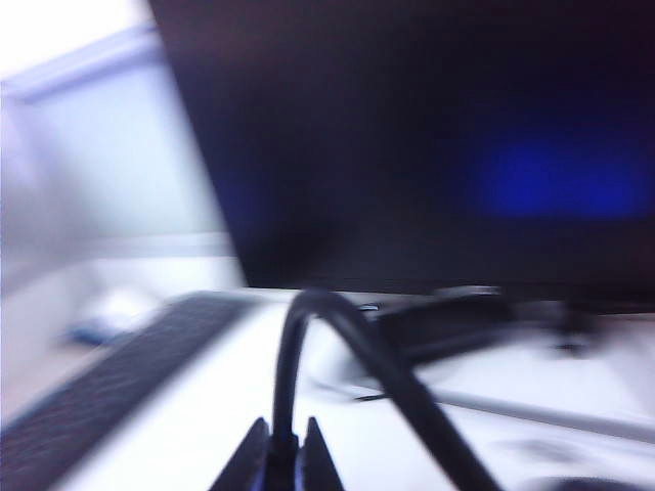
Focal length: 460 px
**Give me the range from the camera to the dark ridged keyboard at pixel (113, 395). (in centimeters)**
50.9 cm

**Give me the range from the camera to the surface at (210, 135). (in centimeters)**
43.5 cm

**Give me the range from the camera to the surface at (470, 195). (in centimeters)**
34.3 cm

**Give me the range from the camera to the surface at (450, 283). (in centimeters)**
39.1 cm

